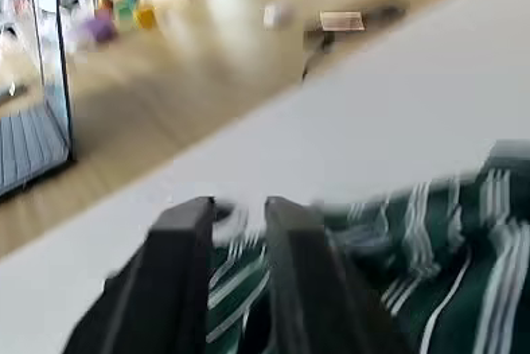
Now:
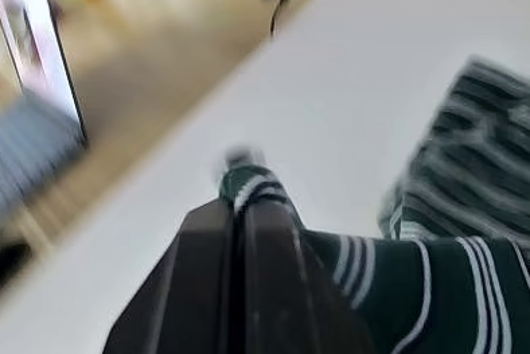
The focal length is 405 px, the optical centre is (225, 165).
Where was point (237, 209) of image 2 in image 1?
on the gripper
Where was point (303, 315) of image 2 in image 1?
on the gripper
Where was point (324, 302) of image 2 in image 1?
on the gripper
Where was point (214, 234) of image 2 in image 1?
on the gripper
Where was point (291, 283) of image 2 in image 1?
on the gripper
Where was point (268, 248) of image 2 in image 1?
on the gripper
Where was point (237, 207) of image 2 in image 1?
on the gripper
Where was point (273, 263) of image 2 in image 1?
on the gripper
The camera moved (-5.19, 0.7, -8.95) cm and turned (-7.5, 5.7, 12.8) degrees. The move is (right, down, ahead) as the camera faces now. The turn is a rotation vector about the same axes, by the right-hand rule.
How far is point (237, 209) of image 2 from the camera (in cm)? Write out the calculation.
Same point in image 1: it moves with the camera, so can't triangulate
Depth ~ 8.4 cm
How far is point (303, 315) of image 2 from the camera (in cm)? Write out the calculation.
Same point in image 1: it moves with the camera, so can't triangulate
Depth ~ 5.9 cm
